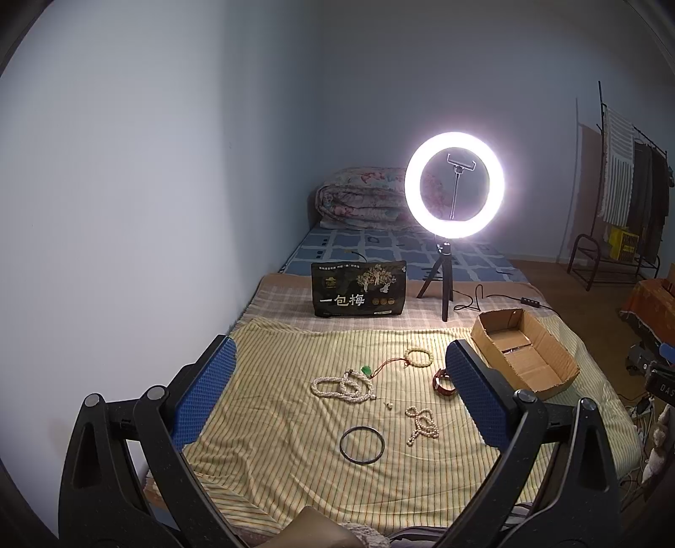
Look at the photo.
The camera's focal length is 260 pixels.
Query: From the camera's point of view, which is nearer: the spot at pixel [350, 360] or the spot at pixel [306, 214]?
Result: Going with the spot at pixel [350, 360].
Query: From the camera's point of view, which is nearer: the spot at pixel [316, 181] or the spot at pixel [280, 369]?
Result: Going with the spot at pixel [280, 369].
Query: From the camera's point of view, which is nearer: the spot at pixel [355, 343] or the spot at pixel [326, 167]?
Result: Going with the spot at pixel [355, 343].
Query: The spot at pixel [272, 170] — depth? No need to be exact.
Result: I'd estimate 33 inches.
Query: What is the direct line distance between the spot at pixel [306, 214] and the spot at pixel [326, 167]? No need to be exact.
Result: About 23 inches, straight-line.
